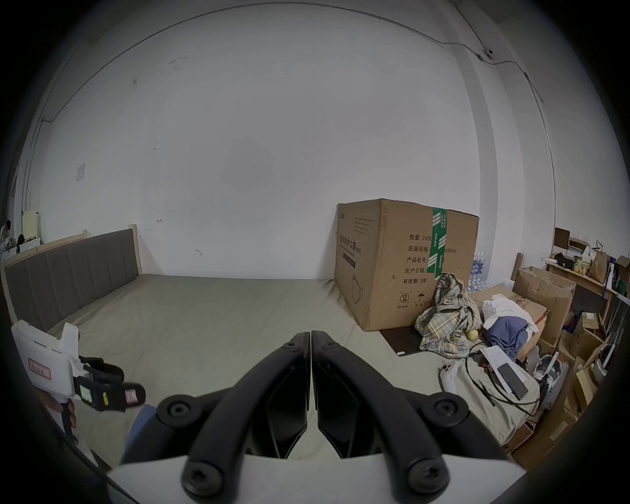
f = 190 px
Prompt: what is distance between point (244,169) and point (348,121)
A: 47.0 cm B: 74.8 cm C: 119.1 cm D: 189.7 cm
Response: B

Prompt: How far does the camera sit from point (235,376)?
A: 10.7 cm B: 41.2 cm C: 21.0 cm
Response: B

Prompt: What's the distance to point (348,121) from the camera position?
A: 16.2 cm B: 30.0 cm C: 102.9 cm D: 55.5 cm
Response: C

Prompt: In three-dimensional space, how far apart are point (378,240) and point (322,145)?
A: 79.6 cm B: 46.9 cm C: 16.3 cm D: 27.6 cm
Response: A

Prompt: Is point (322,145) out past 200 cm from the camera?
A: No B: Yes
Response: A

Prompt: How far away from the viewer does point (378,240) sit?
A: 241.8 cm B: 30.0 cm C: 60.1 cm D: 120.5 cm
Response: C

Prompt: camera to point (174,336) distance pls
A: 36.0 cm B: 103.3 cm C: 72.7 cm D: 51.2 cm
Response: D

